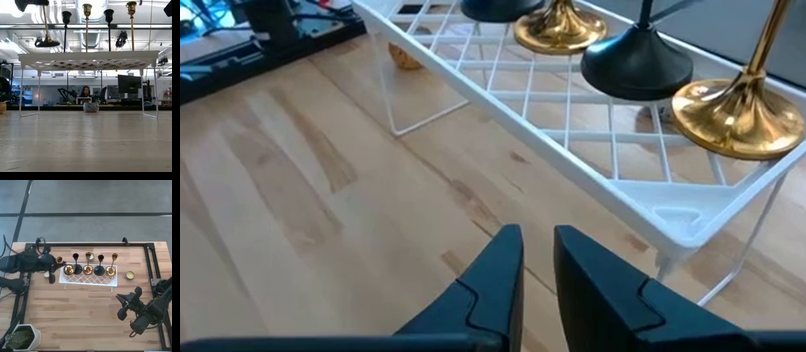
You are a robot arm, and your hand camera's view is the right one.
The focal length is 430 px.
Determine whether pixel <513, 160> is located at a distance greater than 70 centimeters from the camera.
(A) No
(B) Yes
(A) No
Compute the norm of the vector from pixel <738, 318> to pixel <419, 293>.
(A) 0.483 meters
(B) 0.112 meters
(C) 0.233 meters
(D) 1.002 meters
(C) 0.233 meters
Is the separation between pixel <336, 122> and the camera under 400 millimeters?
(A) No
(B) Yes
(A) No
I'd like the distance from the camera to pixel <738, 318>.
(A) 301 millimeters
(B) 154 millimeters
(A) 301 millimeters
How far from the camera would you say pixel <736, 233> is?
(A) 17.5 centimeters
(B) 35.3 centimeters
(B) 35.3 centimeters
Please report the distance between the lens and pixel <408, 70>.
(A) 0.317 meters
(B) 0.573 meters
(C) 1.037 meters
(B) 0.573 meters
